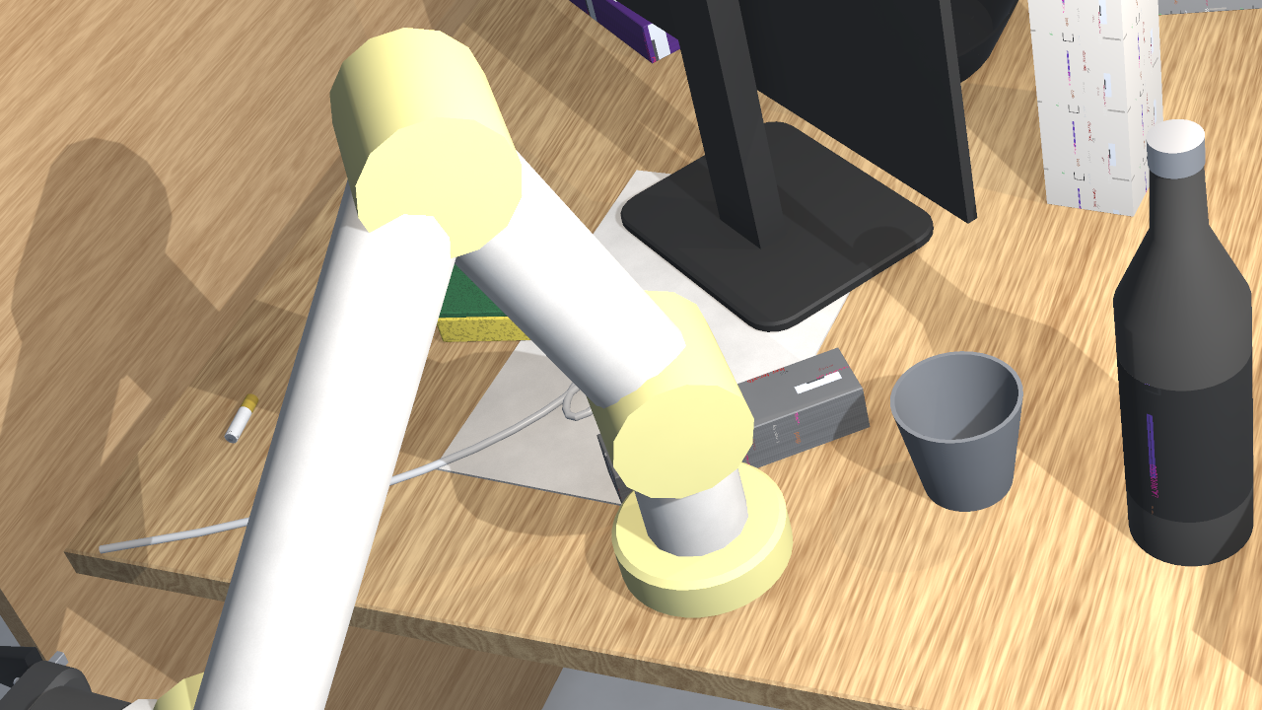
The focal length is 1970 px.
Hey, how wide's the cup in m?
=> 0.08
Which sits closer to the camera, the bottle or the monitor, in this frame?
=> bottle
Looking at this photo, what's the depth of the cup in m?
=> 1.31
